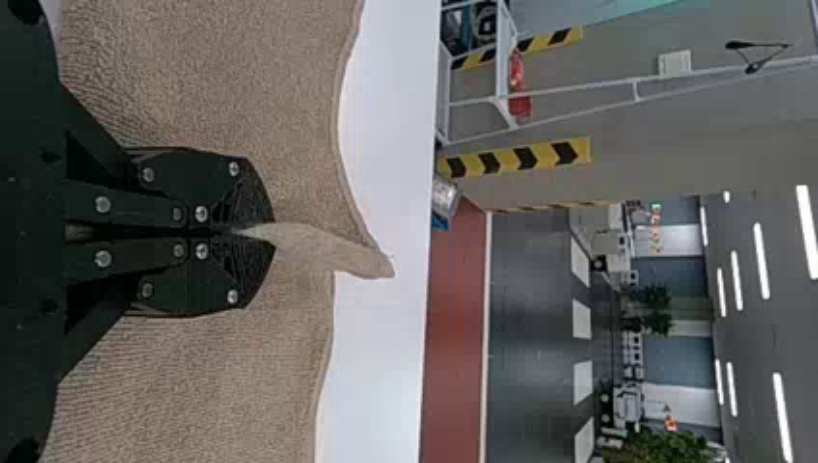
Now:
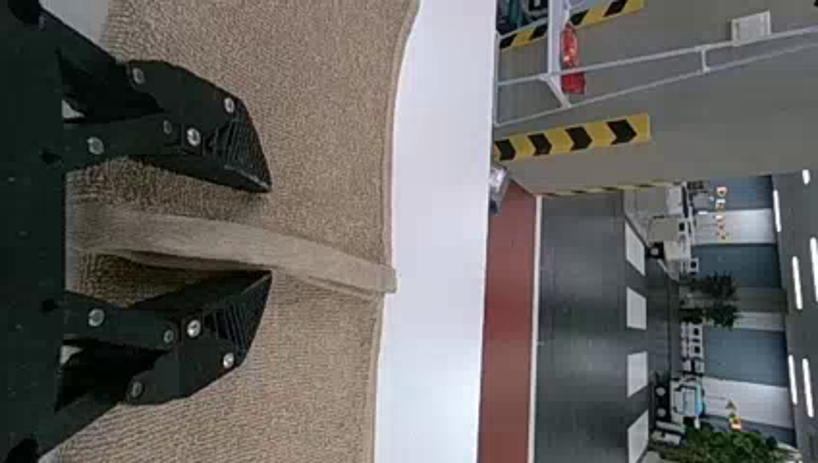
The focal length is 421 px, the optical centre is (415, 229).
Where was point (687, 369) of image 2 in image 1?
[629, 375]
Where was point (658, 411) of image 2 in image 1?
[603, 418]
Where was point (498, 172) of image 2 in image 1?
[449, 189]
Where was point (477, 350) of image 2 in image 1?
[419, 377]
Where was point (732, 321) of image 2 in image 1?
[667, 328]
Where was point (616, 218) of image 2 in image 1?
[562, 234]
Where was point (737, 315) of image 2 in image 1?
[672, 323]
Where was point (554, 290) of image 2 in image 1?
[504, 304]
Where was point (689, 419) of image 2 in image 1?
[630, 424]
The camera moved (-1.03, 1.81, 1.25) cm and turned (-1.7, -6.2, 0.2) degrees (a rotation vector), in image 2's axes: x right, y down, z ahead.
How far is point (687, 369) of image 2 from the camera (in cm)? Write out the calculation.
In image 1: (629, 375)
Lens distortion: small
Without the rotation = (629, 375) rotated by (1.7, 6.2, -0.2) degrees = (688, 369)
Shift in x = 688 - 687 = 1 px, too small to triangulate
Depth ≈ 1134.0 cm
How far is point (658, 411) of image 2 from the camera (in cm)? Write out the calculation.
In image 1: (603, 418)
Lens distortion: small
Without the rotation = (603, 418) rotated by (1.7, 6.2, -0.2) degrees = (658, 413)
Shift in y = 413 - 411 = 2 px, too small to triangulate
Depth ≈ 746.6 cm
